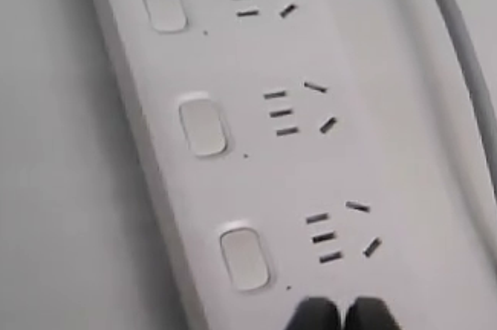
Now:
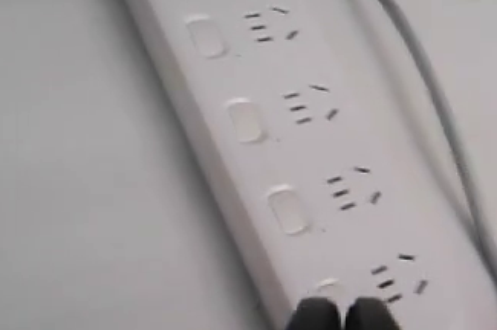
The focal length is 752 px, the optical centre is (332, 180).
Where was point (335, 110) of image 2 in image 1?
[333, 120]
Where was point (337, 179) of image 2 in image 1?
[321, 218]
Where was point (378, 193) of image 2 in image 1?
[377, 240]
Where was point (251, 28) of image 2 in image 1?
out of view
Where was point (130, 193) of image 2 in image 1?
[41, 207]
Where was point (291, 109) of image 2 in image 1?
[271, 113]
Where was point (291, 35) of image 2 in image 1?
[286, 11]
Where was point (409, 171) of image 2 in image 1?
[432, 202]
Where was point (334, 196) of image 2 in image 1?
[313, 241]
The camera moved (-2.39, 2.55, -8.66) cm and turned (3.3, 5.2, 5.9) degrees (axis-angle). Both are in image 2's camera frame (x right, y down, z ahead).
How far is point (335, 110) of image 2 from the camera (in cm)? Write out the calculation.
Match in image 1: (333, 120)
Lens distortion: small
Without the rotation = (333, 120) rotated by (-3.3, -5.2, -5.9) degrees = (261, 167)
Disparity in x = 261 - 335 = -74 px
Pixels from centre = 261 - 332 = -71 px
Depth = (focal length * move right - pixels from centre * move ahead) / disparity = (752 * (-2.39) - (-71) * (-8.66)) / (-74) = (-1797.28 - 614.86) / (-74) = -2412.14 / (-74) = 32.6 cm
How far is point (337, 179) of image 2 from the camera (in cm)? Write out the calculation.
Match in image 1: (321, 218)
Lens distortion: small
Without the rotation = (321, 218) rotated by (-3.3, -5.2, -5.9) degrees = (259, 266)
Disparity in y = 266 - 179 = 87 px
Pixels from centre = 266 - 180 = 86 px
Depth = (focal length * move down - pixels from centre * move ahead) / disparity = (752 * 2.55 - 86 * (-8.66)) / 87 = (1917.6 - (-744.76)) / 87 = 2662.36 / 87 = 30.6 cm
